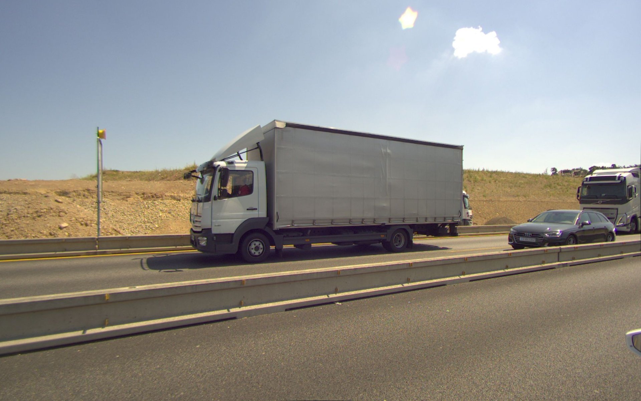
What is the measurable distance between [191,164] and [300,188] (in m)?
46.6

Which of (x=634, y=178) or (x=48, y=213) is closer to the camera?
(x=48, y=213)

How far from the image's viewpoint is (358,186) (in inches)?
384

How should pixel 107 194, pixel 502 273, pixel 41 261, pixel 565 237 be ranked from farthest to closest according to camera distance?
pixel 107 194
pixel 565 237
pixel 41 261
pixel 502 273

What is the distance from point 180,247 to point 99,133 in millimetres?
4689

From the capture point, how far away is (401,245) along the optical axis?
11.3 metres

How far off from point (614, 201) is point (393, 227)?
1816 cm

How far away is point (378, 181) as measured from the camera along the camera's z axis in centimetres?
1015

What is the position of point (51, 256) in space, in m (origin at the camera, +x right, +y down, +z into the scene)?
(-7.09, 1.34, 8.59)

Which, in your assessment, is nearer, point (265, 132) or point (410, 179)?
point (265, 132)

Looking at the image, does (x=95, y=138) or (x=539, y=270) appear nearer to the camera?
(x=539, y=270)

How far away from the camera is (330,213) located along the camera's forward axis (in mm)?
9264

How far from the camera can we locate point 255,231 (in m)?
8.54

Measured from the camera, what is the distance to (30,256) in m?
8.58

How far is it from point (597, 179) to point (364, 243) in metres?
18.4

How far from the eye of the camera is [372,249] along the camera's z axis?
10731 mm

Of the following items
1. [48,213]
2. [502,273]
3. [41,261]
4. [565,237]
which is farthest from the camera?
[48,213]

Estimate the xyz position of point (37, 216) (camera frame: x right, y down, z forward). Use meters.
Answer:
(-11.57, 0.52, 13.30)

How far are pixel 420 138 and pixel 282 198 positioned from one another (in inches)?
207

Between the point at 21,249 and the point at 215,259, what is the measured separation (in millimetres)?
5182

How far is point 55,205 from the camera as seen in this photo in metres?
14.2

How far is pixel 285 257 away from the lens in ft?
28.6

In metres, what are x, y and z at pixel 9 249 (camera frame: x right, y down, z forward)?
(-8.11, 1.14, 8.51)
